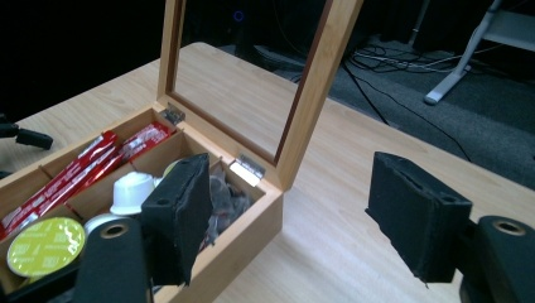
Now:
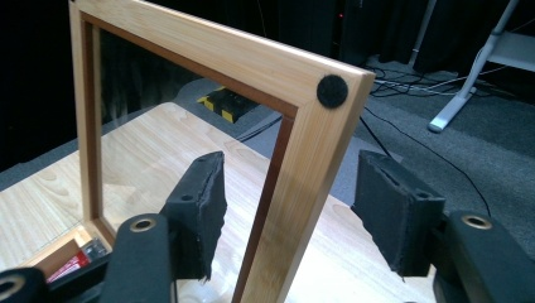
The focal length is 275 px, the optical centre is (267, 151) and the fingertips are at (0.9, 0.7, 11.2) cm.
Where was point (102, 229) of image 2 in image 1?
[176, 98]
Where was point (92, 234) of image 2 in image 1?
[165, 105]
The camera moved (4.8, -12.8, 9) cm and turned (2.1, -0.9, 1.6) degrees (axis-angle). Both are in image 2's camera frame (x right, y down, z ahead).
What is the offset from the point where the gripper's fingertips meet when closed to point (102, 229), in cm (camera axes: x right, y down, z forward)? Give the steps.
In image 1: (176, 98)
Lens distortion: small
Without the rotation = (176, 98) rotated by (-2.1, 0.9, -1.6) degrees = (180, 111)
Parallax in y = 111 − 229 = -118 px
Pixels from centre = 111 − 151 = -40 px
Depth = (focal length × move down − pixels from centre × move ahead) / parallax = (275 × (-12.8) − (-40) × 9) / (-118) = (-3520 − (-360)) / (-118) = -3160 / (-118) = 26.8 cm
Right of the camera = (x − centre x) × depth / focal length = (102 − 267) × 26.8 / 275 = -16.1 cm
Down from the camera = (y − centre y) × depth / focal length = (229 − 151) × 26.8 / 275 = 7.6 cm
Offset = (right, down, depth) − fingertips = (-16.1, 7.6, 26.8) − (0.9, 0.7, 11.2) = (-17.0, 6.9, 15.6) cm
Is that point where the fingertips would close? no
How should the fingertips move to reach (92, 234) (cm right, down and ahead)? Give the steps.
In image 1: (165, 105)
Lens distortion: small
Without the rotation = (165, 105) rotated by (-2.1, 0.9, -1.6) degrees = (169, 118)
Parallax in y = 118 − 234 = -116 px
Pixels from centre = 118 − 151 = -33 px
Depth = (focal length × move down − pixels from centre × move ahead) / parallax = (275 × (-12.8) − (-33) × 9) / (-116) = (-3520 − (-297)) / (-116) = -3223 / (-116) = 27.8 cm
Right of the camera ≈ -17.8 cm
Down from the camera ≈ 8.5 cm
Offset = (right, down, depth) − fingertips = (-17.8, 8.5, 27.8) − (0.9, 0.7, 11.2) = (-18.7, 7.8, 16.6) cm
Is that point where the fingertips would close? no
